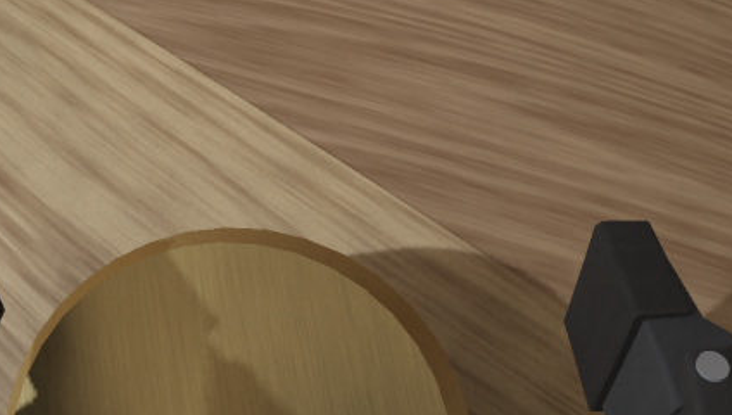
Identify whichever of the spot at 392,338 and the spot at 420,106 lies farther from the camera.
The spot at 420,106.
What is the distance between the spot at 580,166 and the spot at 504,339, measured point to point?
4.7 centimeters.
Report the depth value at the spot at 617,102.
16.6 centimeters.
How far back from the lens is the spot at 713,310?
14.8 centimeters.
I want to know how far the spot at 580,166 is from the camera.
16.0 centimeters.
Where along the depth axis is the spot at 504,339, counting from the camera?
14.6 centimeters.
